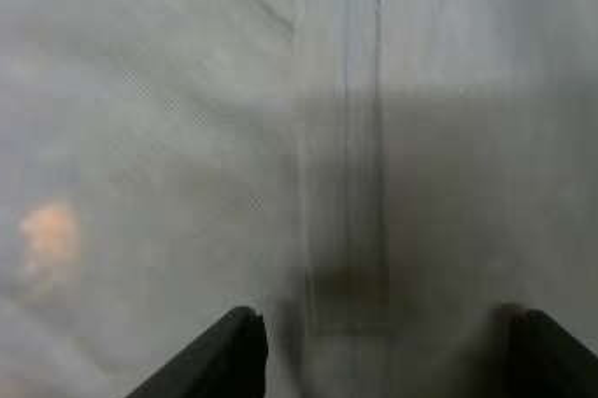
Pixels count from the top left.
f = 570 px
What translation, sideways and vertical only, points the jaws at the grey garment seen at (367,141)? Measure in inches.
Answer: 0.1 inches left and 0.9 inches up, roughly.
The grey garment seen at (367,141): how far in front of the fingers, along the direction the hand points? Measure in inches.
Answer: About 1.2 inches, forward only.
